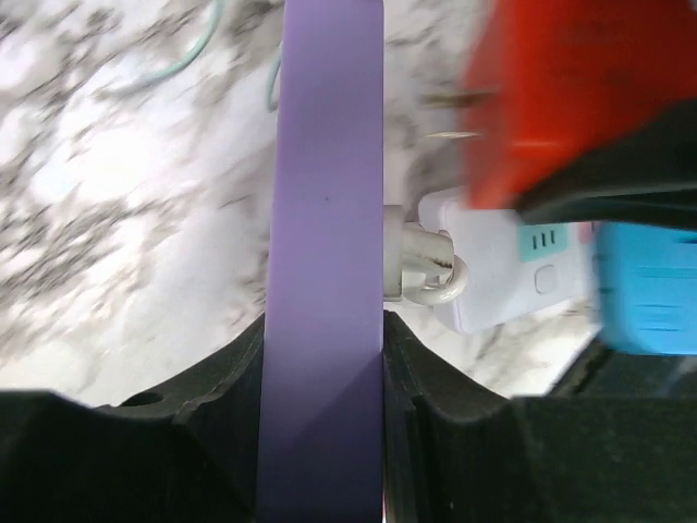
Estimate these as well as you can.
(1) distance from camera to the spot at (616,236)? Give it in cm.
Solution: Approximately 14.9 centimeters
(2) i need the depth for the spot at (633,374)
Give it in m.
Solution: Approximately 0.332 meters
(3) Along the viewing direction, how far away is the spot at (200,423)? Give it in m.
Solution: Approximately 0.062 meters
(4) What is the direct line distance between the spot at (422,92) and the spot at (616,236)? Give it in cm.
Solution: Approximately 14.3 centimeters
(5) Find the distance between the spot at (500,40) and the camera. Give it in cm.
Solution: Approximately 12.7 centimeters
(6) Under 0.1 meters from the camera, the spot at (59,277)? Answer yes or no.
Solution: No
